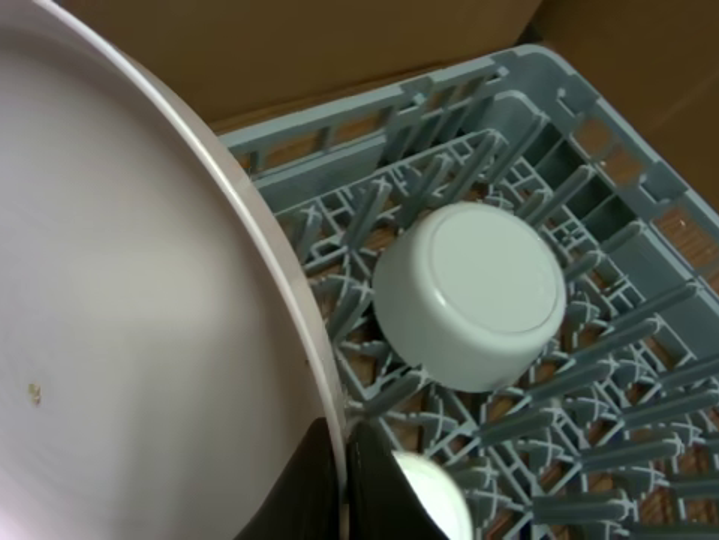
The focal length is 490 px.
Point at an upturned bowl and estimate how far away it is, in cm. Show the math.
Location: (475, 293)
Opposite edges: (399, 236), (538, 355)
Span in the image = √((538 − 399)² + (355 − 236)²) = 183 px
Real span ≈ 10.2 cm
Distance = focal length × real span ÷ span in the image = 490 × 10.2 ÷ 183 = 27.3 cm
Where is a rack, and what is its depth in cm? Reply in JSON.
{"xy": [646, 225], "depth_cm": 37.2}
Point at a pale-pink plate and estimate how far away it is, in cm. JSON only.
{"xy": [45, 300], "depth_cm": 12.0}
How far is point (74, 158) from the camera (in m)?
0.107
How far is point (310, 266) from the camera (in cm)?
33.3
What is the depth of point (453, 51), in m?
0.497
